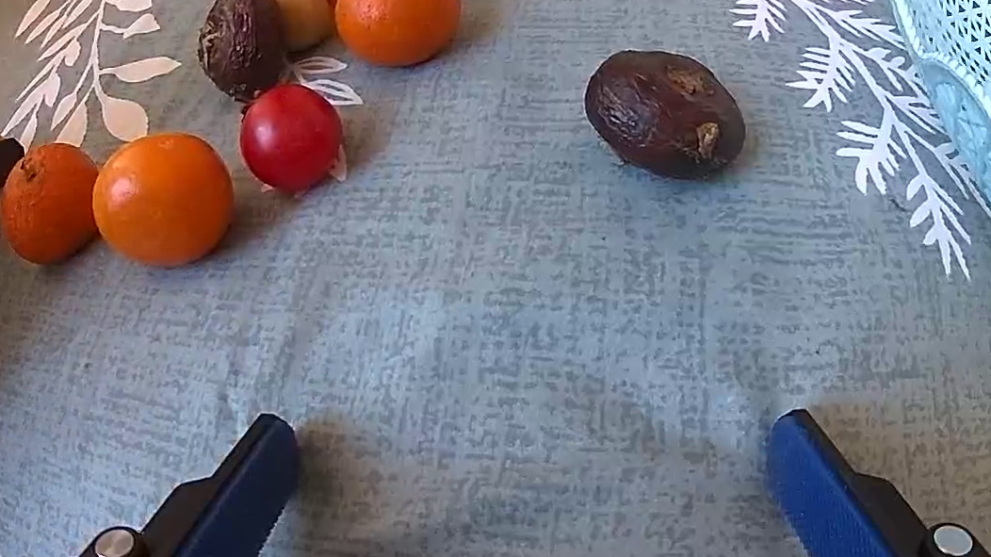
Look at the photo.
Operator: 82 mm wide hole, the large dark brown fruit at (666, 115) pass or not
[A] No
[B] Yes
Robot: [B] Yes
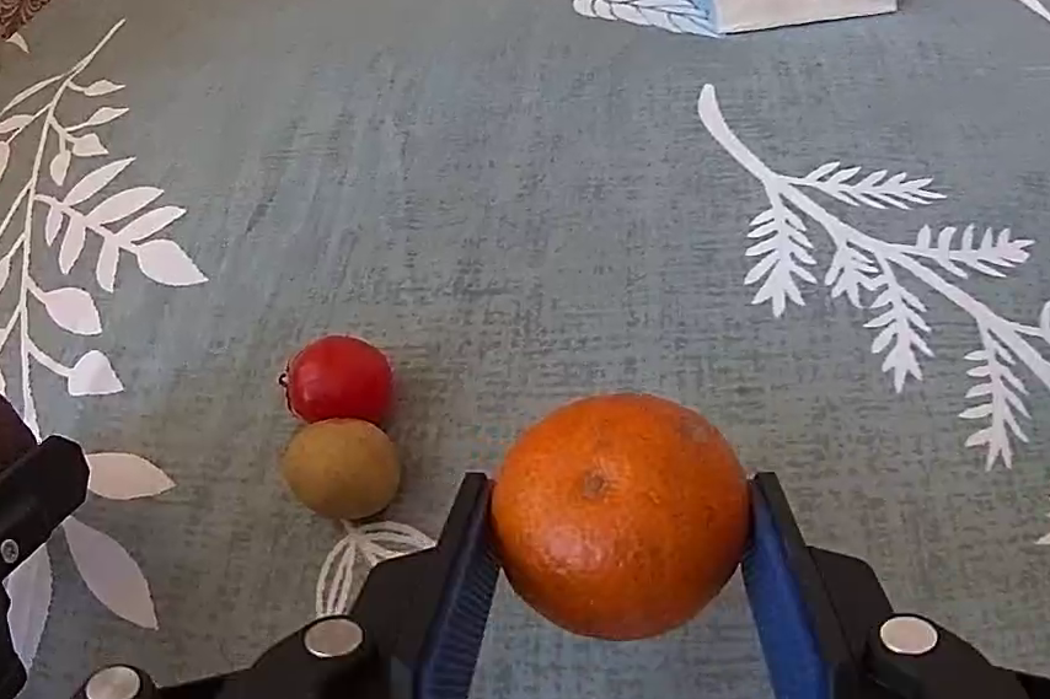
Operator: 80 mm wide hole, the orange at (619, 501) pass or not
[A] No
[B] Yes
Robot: [B] Yes
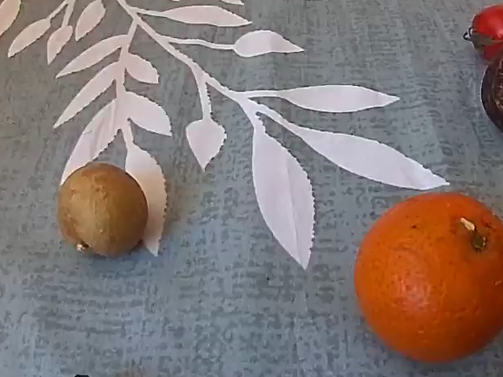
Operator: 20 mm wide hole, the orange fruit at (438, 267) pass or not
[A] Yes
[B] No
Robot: [B] No
